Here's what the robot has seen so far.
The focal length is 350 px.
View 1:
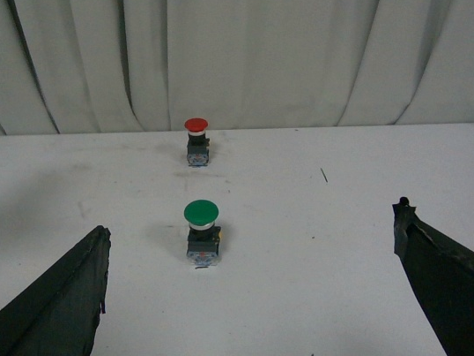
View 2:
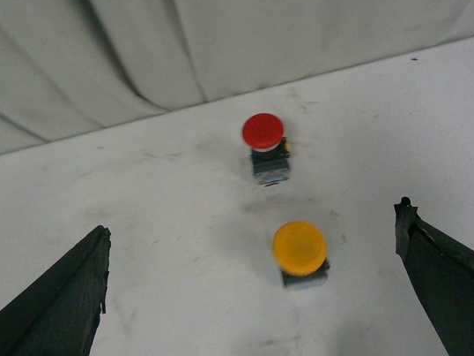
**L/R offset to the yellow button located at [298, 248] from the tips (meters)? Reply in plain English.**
0.054 meters right or so.

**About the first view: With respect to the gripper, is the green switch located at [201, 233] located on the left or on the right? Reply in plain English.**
For the green switch located at [201, 233], it's left.

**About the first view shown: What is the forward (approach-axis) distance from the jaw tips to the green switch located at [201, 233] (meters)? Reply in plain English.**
Roughly 0.210 meters.

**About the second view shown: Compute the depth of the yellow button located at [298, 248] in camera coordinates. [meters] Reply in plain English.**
0.246 meters, roughly.

